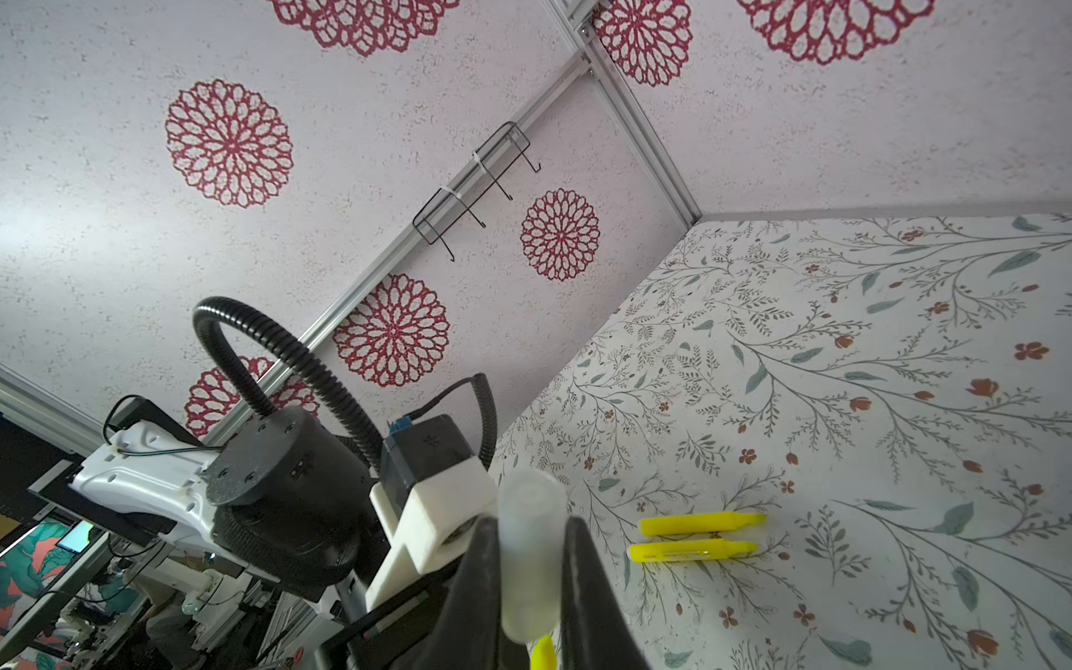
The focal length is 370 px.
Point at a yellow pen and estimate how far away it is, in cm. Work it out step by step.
Pixel: (690, 550)
Opposite edges: (628, 553), (757, 547)
Size in pixels = sqrt((757 - 628)^2 + (553 - 547)^2) = 129 px
True size: about 11.7 cm
Depth = focal length * true size / size in pixels = 370 * 11.7 / 129 = 33.6 cm
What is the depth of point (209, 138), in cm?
57.6
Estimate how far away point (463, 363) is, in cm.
77.4
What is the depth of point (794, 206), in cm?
60.4
